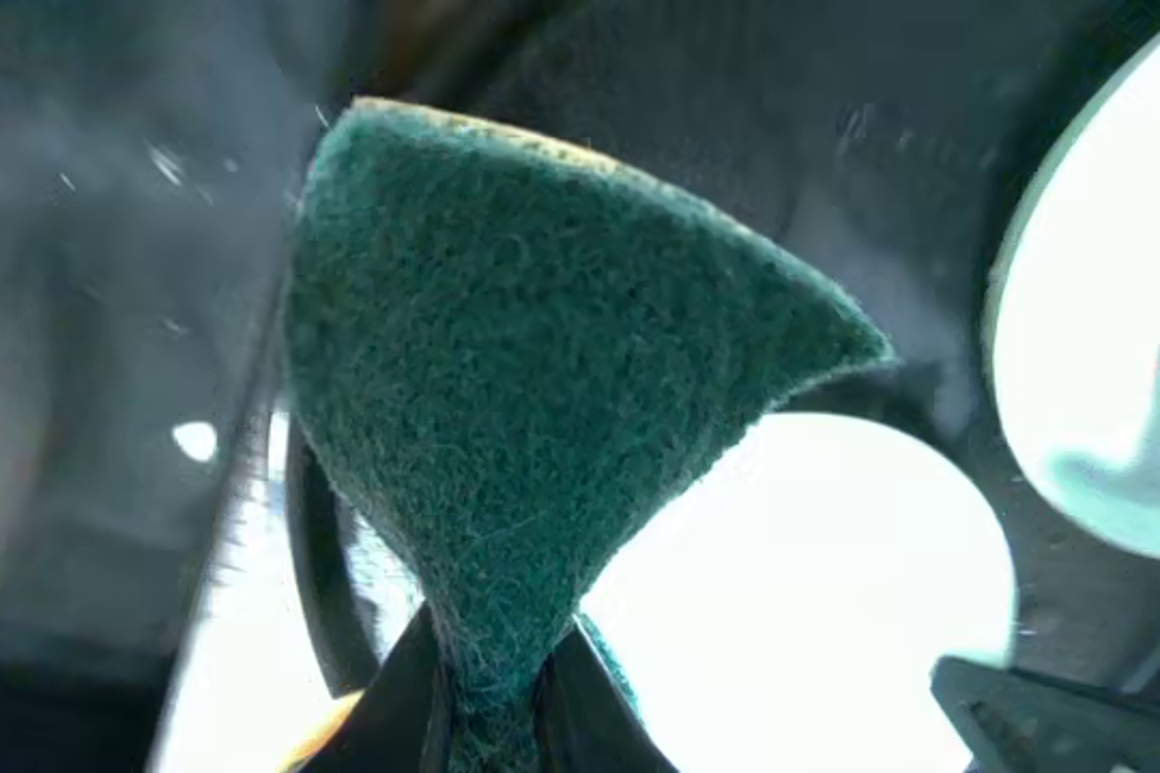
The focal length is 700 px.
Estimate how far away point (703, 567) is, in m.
0.221
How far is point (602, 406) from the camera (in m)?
0.072
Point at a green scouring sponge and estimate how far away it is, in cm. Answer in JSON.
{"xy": [553, 329], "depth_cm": 7.1}
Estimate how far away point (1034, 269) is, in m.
0.202
